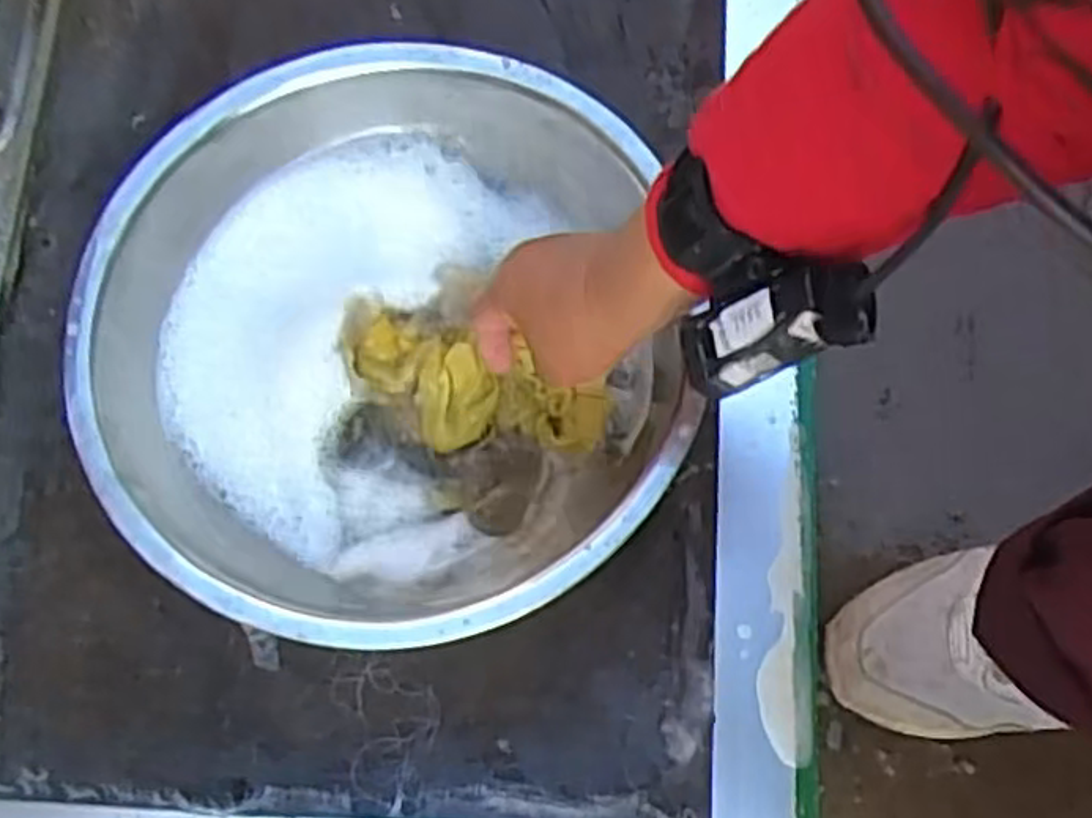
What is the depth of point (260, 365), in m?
0.538
